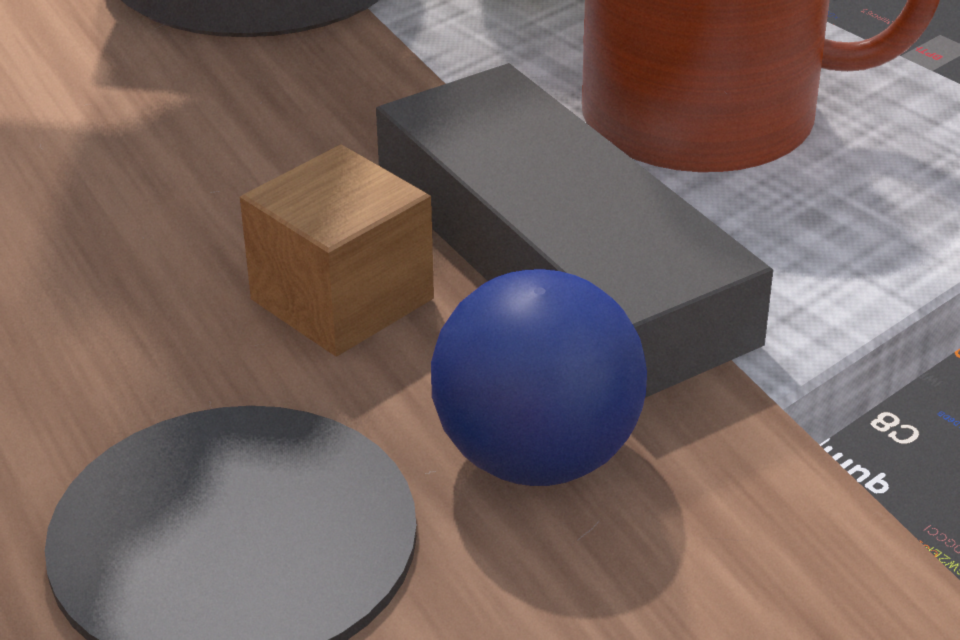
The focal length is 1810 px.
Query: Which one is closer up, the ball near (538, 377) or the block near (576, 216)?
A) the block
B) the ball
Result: B
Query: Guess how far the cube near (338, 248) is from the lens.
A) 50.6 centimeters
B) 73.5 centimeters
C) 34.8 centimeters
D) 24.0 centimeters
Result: A
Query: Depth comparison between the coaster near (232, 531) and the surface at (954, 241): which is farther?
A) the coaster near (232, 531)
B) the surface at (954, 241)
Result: B
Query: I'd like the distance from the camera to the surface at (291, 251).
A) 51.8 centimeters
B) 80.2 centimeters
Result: A
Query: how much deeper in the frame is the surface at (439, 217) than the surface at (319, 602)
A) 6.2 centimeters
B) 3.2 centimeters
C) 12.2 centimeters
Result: C
